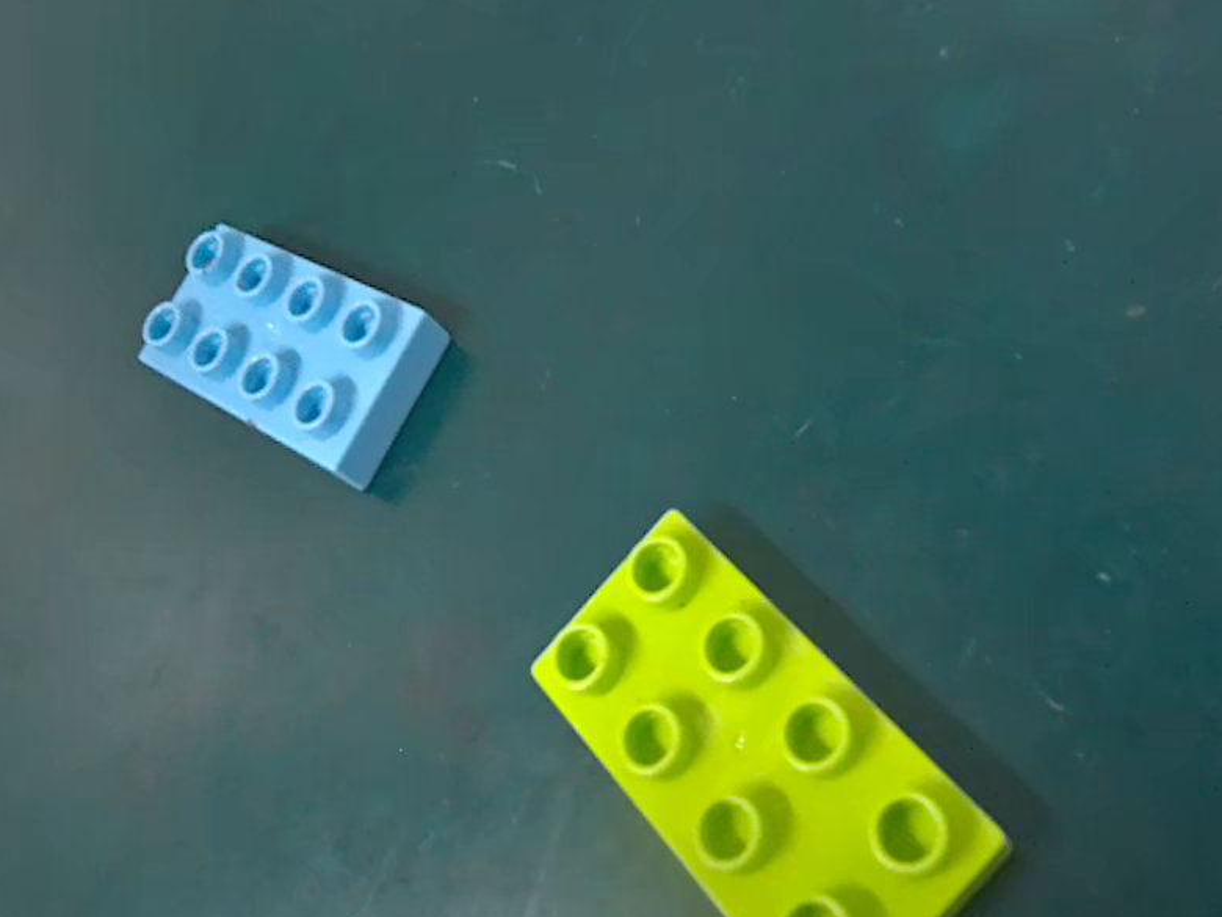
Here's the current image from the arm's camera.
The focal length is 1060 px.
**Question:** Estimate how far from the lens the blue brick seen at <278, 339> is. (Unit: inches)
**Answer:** Estimated at 8.1 in.

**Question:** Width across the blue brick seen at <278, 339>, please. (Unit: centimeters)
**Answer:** Just about 3.1 cm.

